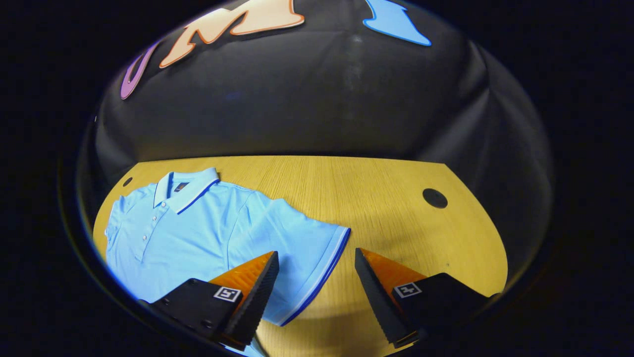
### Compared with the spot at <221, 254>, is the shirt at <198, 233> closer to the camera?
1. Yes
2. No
2.

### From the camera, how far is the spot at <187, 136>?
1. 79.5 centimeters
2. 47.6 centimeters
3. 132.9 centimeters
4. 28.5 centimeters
4.

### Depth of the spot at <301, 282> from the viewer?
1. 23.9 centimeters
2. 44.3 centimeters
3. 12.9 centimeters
3.

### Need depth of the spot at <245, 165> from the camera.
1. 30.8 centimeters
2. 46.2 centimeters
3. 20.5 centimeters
1.

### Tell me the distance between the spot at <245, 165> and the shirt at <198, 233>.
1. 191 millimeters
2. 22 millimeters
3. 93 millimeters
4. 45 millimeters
1.

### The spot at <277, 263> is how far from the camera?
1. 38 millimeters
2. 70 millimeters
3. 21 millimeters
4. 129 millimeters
4.

